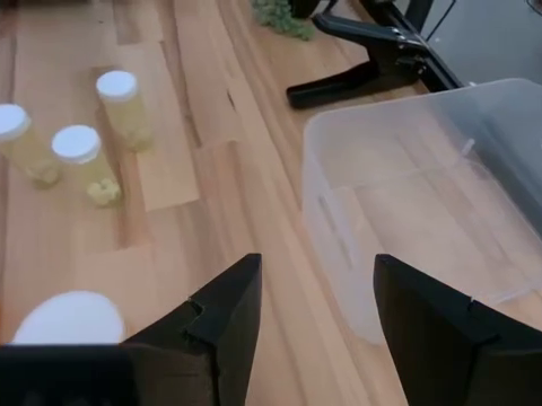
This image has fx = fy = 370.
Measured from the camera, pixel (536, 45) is 1926mm away.
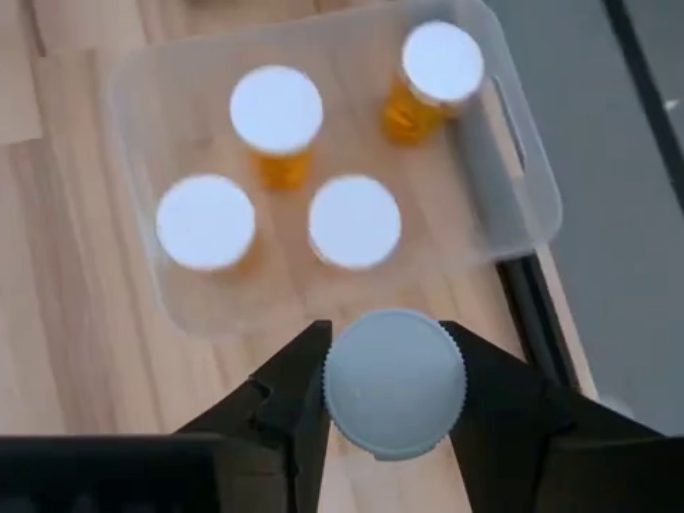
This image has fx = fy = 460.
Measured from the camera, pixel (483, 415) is 78mm away.
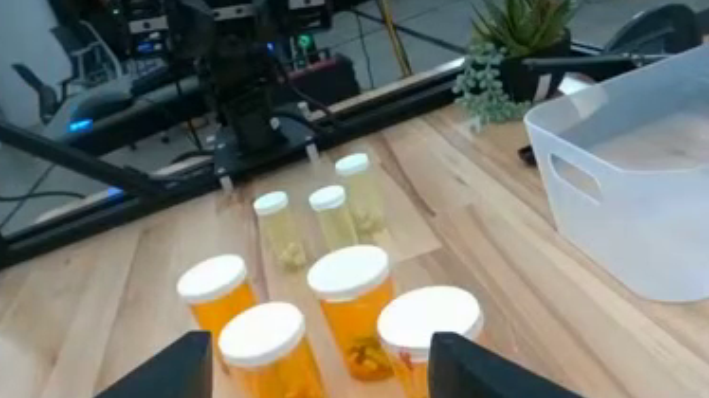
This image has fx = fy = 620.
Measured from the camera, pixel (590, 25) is 3721mm away.
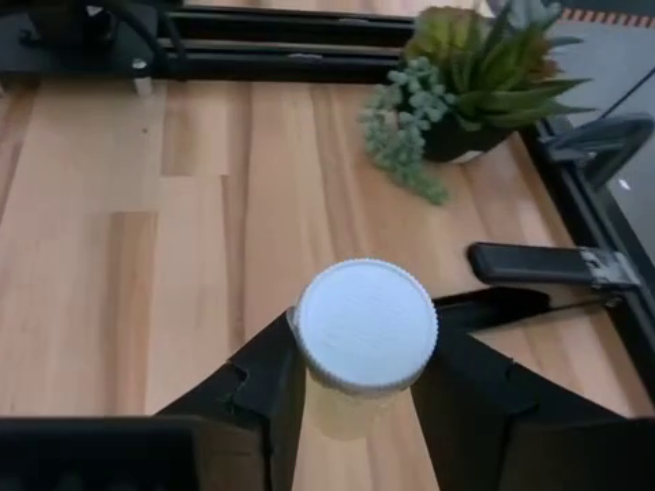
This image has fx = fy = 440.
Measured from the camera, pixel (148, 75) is 328mm away.
